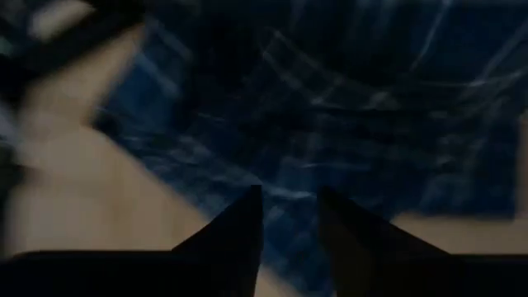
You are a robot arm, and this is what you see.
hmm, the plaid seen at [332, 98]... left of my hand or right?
right

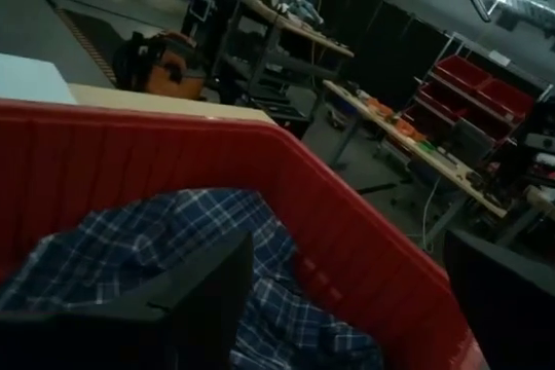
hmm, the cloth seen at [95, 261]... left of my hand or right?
left

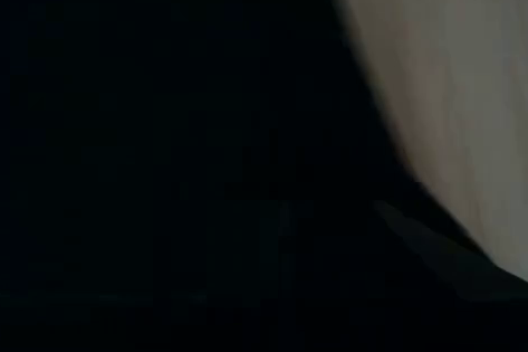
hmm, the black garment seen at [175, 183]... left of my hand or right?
left

